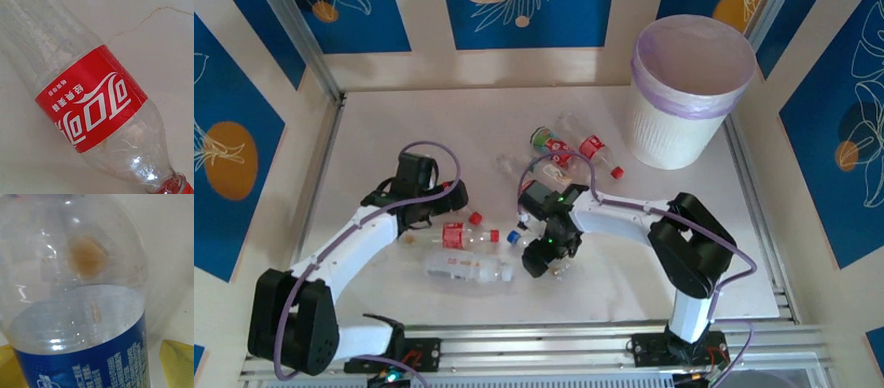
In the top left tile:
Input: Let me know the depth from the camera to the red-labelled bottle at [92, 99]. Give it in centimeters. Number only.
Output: 13.3
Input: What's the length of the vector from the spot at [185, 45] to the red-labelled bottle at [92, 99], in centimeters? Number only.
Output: 13.3
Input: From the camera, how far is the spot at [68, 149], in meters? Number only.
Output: 0.185
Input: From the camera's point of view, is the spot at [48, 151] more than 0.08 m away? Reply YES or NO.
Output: YES
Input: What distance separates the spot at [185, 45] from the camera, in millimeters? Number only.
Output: 220
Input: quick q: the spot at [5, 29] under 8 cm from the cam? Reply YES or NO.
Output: NO
